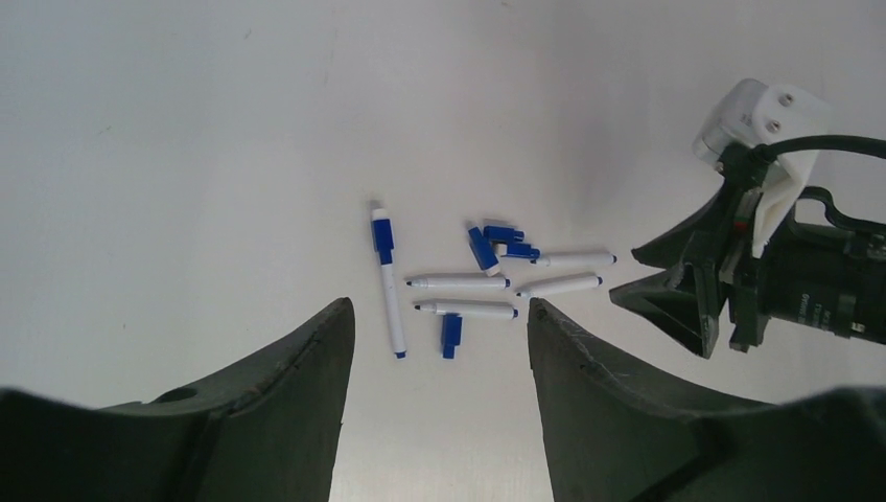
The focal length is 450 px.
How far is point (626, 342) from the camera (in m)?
0.414
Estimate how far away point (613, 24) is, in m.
0.442
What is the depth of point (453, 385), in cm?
35.5
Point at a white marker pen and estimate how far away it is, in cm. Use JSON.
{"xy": [598, 258], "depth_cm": 40.6}
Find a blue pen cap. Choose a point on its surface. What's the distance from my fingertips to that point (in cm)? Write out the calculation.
Where the fingertips would meet: at (440, 306), depth ≈ 14.9 cm
Blue pen cap: at (382, 230), depth ≈ 33.7 cm
Ahead = object depth - fingertip depth = 33.7 - 14.9 = 18.8 cm
Right of the fingertips ≈ -4.5 cm
Down from the fingertips ≈ -3.4 cm
Total distance = √(ahead² + right² + down²) = √(18.8² + (-4.5)² + (-3.4)²) = 19.6 cm
